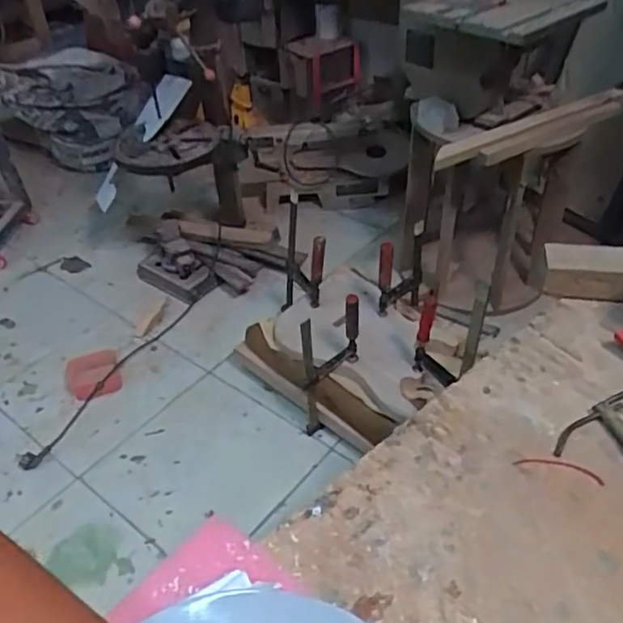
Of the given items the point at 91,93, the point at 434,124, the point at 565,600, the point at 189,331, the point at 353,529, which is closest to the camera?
the point at 565,600

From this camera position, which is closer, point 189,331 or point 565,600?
point 565,600

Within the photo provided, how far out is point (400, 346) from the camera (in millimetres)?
1394

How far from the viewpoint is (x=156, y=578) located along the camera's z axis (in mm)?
455

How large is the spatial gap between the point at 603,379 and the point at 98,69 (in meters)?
2.15

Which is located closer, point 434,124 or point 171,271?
point 434,124

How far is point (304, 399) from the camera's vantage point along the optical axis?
4.744 ft

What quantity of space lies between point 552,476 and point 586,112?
1.09 metres

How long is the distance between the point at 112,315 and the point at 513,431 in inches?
54.66

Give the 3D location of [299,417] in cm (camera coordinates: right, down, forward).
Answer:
(-2.7, 24.6, 145.2)

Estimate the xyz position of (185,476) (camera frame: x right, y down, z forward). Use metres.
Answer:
(-0.272, 0.358, 1.358)

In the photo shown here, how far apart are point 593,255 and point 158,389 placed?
1149 millimetres

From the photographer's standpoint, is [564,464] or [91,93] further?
[91,93]

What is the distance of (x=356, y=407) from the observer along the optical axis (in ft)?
4.48

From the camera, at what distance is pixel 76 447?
142.7 centimetres

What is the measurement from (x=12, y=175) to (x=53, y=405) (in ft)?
2.87

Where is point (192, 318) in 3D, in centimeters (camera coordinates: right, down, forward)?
(-32.8, 1.9, 173.8)

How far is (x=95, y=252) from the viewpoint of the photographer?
1987 mm

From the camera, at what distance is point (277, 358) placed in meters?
1.48

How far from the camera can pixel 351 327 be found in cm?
135.0

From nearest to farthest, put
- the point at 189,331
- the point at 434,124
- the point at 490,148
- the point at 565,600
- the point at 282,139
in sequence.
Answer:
1. the point at 565,600
2. the point at 490,148
3. the point at 434,124
4. the point at 189,331
5. the point at 282,139

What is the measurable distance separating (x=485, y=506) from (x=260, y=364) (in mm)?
1048

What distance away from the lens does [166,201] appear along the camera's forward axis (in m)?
2.27
